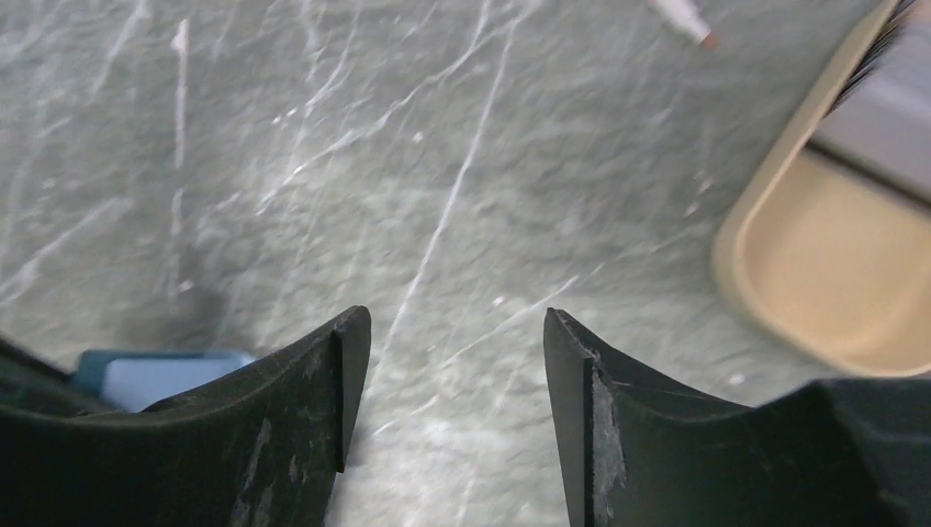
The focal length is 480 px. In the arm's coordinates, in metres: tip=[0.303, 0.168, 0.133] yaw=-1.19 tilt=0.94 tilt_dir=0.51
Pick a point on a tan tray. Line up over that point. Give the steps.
Tan tray: at (822, 242)
Going straight down, the gripper lands at: (501, 307)
Error right in the image ≈ 0.167 m
Error up in the image ≈ 0.035 m
Image right, in the arm's axes = (cos(yaw), sin(yaw)) = (cos(-1.19), sin(-1.19)) = (0.372, -0.928)
Image up, in the arm's axes = (-sin(yaw), cos(yaw)) = (0.928, 0.372)
Move = error right × image right + error up × image up = 0.167 × (0.372, -0.928) + 0.035 × (0.928, 0.372) = (0.095, -0.142) m
New position = tip + move = (0.303, 0.168) + (0.095, -0.142) = (0.398, 0.026) m
Distance to move = √(0.095² + (-0.142)²) = 0.171 m
Already lined up (within 0.02 m)? 0.171 ≥ 0.02, so no
